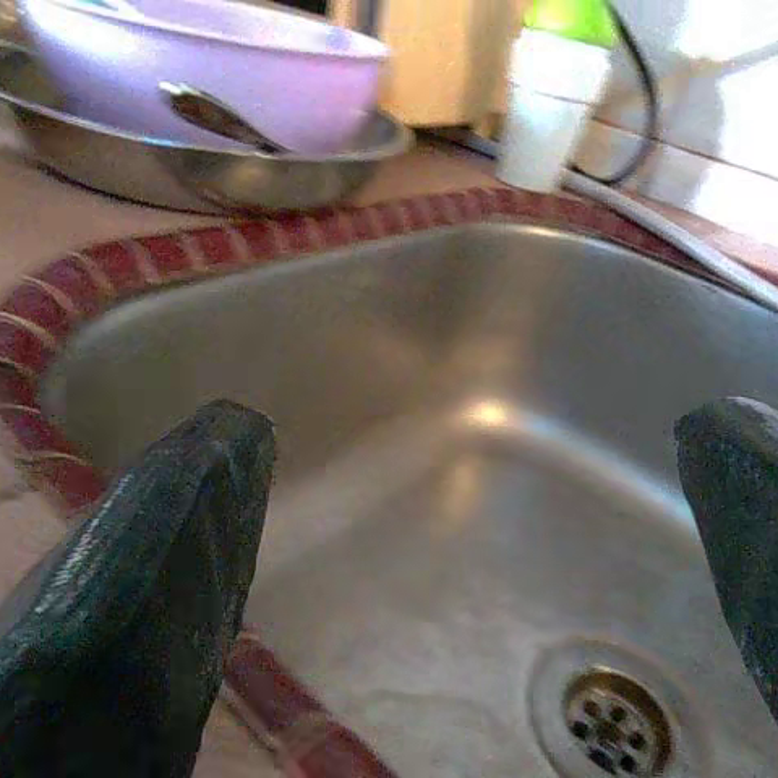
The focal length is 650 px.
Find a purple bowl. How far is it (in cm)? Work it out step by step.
Location: (297, 73)
Edge pixels: (43, 62), (377, 84)
Apparent size = √((377 − 43)² + (84 − 62)²) = 335 px
Real size ≈ 12.4 cm
Distance = focal length × real size / apparent size = 650 × 12.4 / 335 = 24.1 cm
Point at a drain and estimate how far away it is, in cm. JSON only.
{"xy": [611, 713], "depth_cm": 29.4}
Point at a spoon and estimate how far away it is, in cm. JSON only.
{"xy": [196, 106], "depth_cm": 17.8}
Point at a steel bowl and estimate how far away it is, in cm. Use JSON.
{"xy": [154, 170], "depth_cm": 22.8}
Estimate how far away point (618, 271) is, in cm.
36.3
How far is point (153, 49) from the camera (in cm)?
21.6
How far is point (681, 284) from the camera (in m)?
0.346
